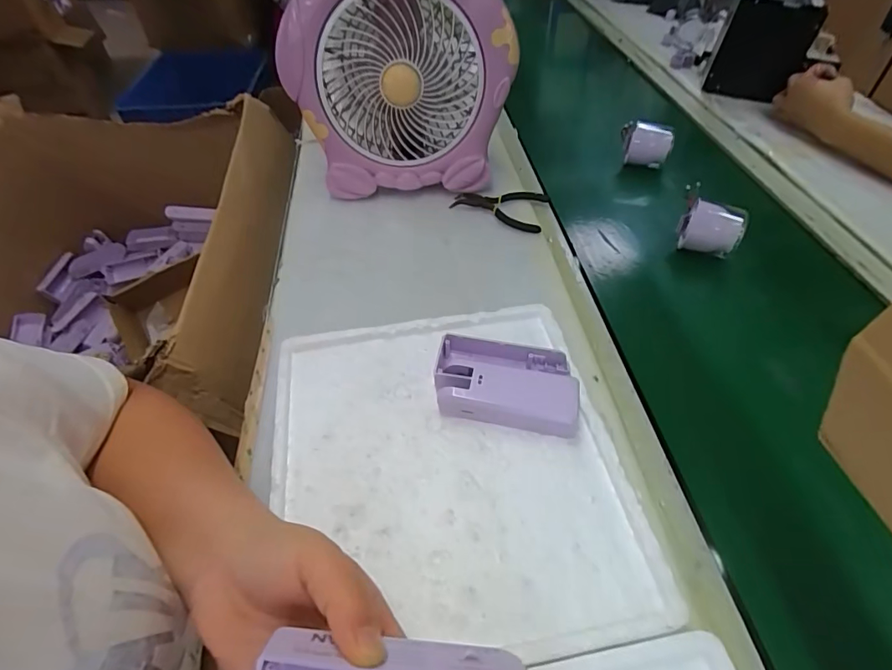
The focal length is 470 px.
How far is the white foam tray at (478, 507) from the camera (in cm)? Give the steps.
Edge pixels: (271, 504), (641, 507)
Actual size parallel to the image plane ≈ 28.5 cm
Size in pixels = √((641 - 271)² + (507 - 504)²) = 370 px
Distance from the camera = focal length × actual size / size in pixels = 470 × 28.5 / 370 = 36.2 cm
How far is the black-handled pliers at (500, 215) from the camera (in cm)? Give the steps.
Edge pixels: (450, 207), (548, 197)
Actual size parallel to the image plane ≈ 12.4 cm
Size in pixels = √((548 - 450)² + (207 - 197)²) = 99 px
Distance from the camera = focal length × actual size / size in pixels = 470 × 12.4 / 99 = 58.9 cm
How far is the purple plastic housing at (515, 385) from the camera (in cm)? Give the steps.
Edge pixels: (434, 371), (579, 397)
Actual size parallel to the image plane ≈ 12.1 cm
Size in pixels = √((579 - 434)² + (397 - 371)²) = 147 px
Distance from the camera = focal length × actual size / size in pixels = 470 × 12.1 / 147 = 38.7 cm
